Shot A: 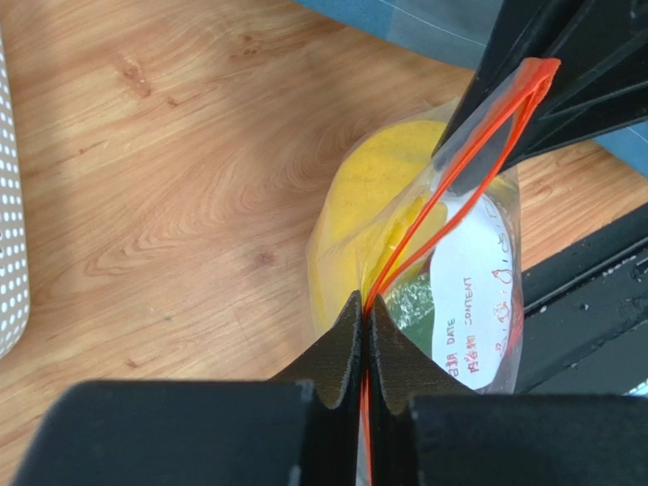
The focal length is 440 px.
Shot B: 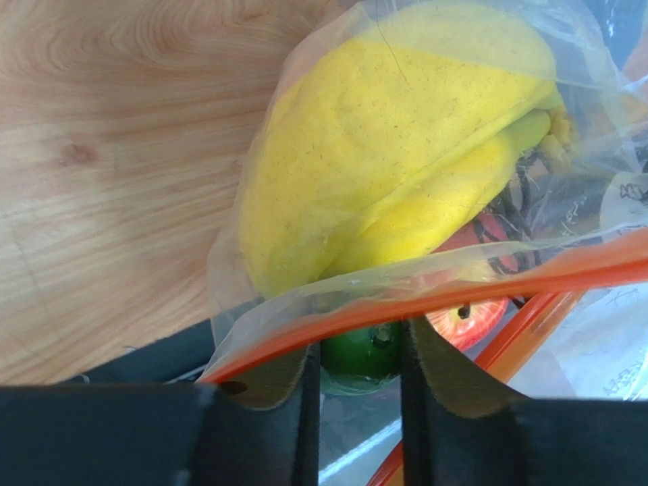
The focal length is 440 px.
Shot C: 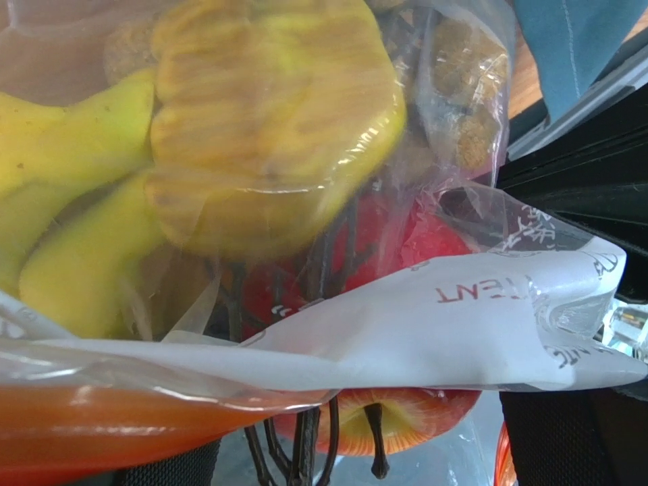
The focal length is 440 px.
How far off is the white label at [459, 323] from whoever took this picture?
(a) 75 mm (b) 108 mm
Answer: (a)
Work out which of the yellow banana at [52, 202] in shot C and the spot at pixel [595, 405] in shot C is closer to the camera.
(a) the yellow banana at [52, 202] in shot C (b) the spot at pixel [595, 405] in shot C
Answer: (b)
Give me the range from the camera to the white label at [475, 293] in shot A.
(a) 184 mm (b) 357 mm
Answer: (a)
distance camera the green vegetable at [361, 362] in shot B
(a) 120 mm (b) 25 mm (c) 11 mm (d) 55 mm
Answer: (a)
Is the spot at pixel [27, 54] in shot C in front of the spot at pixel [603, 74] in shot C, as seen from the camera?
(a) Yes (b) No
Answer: (a)
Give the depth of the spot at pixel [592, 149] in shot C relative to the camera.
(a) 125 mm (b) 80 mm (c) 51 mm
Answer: (a)
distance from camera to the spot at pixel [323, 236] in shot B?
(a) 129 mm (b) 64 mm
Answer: (a)
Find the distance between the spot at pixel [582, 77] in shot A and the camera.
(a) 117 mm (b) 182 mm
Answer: (a)
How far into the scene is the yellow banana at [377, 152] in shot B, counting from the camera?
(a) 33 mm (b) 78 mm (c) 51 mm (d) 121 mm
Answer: (d)
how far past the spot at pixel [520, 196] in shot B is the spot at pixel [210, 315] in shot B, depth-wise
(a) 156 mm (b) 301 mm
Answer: (a)
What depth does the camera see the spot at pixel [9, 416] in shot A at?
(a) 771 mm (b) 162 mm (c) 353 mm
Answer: (c)
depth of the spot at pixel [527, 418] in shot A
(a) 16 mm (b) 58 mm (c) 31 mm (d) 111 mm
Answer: (c)
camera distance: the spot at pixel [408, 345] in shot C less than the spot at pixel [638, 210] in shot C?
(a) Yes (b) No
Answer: (a)
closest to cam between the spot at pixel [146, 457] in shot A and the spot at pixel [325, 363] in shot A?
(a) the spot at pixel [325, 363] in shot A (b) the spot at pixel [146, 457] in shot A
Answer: (b)
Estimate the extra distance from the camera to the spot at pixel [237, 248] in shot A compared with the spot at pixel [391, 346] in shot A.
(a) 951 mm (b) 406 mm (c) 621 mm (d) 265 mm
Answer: (d)
